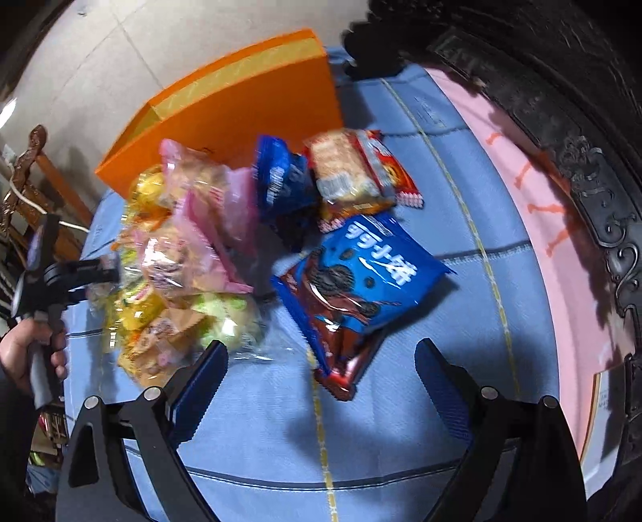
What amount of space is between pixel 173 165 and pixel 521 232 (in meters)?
0.305

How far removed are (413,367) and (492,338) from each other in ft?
0.219

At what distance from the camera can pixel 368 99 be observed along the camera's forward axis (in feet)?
0.976

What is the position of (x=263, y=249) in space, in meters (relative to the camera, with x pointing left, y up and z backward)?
(0.056, 0.022, -0.228)

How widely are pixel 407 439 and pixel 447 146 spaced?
289 mm

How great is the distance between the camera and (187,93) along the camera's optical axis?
31.3 centimetres

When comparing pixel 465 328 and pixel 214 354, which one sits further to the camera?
pixel 465 328

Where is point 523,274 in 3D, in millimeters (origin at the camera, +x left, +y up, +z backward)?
(-172, -1, -162)

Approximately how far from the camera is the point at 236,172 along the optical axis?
13.7 cm

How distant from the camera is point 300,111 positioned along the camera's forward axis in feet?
0.708

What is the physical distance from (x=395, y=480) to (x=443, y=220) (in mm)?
216

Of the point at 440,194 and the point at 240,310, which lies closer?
the point at 240,310

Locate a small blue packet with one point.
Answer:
(281,181)

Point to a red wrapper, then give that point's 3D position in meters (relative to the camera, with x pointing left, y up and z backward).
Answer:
(349, 173), at (-0.021, 0.077, -0.181)

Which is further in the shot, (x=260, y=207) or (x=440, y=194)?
(x=440, y=194)

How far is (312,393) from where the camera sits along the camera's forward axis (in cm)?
16.9

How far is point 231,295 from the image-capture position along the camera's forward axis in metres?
0.174

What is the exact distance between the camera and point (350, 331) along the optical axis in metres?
0.146

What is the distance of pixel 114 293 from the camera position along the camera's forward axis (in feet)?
0.628
